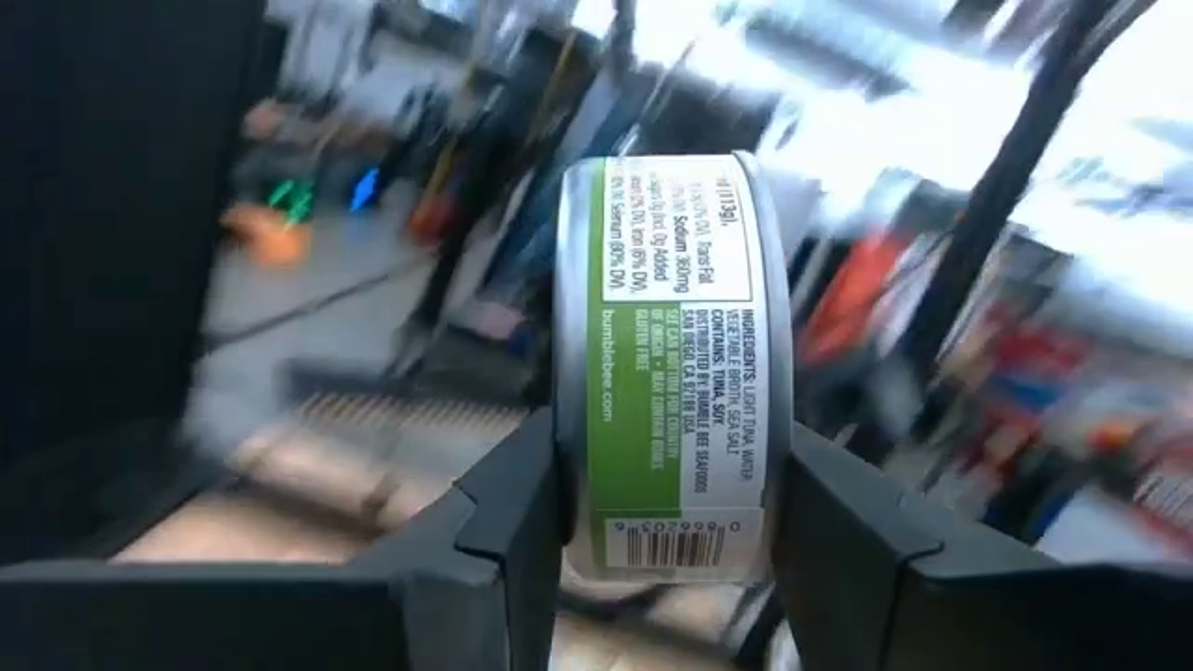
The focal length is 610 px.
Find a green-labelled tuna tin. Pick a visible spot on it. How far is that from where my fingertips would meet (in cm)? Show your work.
Where the fingertips would meet: pixel (657, 448), depth: about 11.0 cm
Green-labelled tuna tin: pixel (673, 323), depth: about 8.4 cm
Ahead = object depth - fingertip depth = 8.4 - 11.0 = -2.6 cm
Right of the fingertips: about 0.0 cm
Down from the fingertips: about -2.2 cm
Distance = sqrt(ahead^2 + right^2 + down^2) = sqrt((-2.6)^2 + 0.0^2 + (-2.2)^2) = 3.4 cm
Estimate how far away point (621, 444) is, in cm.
8.4
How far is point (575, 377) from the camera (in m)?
0.085
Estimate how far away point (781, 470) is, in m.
0.086
